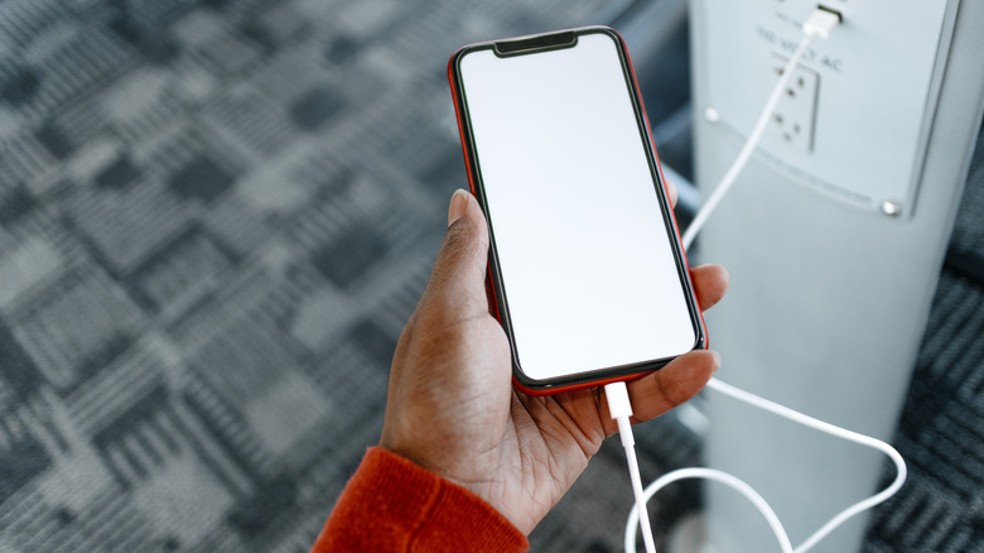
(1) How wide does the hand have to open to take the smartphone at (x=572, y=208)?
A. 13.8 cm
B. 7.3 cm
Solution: B. 7.3 cm
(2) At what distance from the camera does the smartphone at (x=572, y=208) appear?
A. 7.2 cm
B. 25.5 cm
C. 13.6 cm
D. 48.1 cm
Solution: D. 48.1 cm
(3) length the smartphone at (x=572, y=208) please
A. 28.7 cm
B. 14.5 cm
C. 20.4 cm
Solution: B. 14.5 cm
